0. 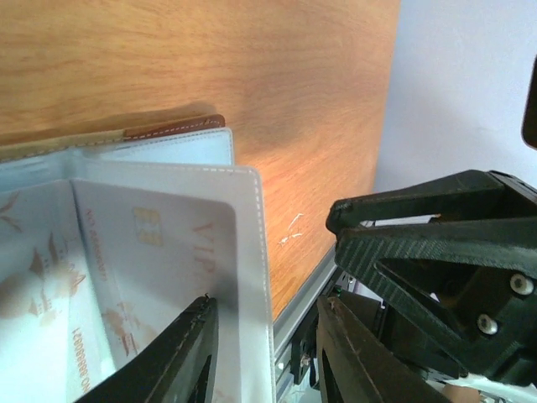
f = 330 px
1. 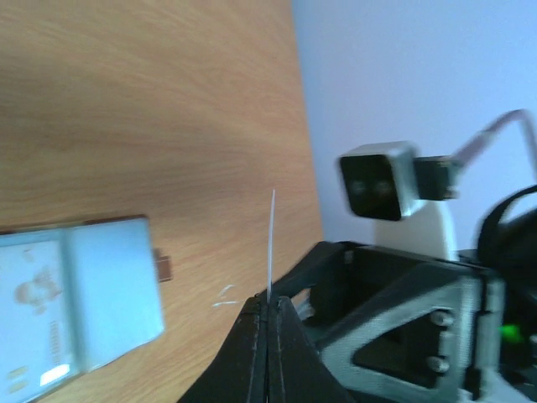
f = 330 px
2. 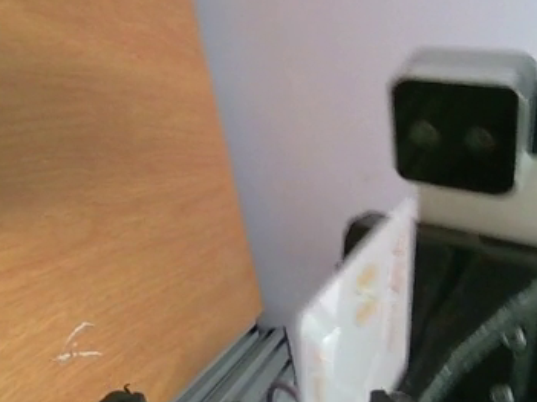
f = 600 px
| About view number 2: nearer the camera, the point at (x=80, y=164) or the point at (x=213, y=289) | the point at (x=80, y=164) |
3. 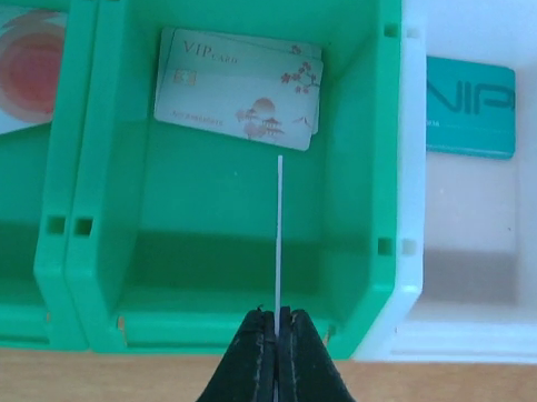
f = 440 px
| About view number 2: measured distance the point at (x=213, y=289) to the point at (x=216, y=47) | 32 centimeters |
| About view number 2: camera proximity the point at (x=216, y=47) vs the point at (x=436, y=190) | the point at (x=436, y=190) |
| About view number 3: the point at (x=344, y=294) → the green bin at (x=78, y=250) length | 11 centimeters |
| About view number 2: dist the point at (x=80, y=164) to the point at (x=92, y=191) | 2 centimeters |
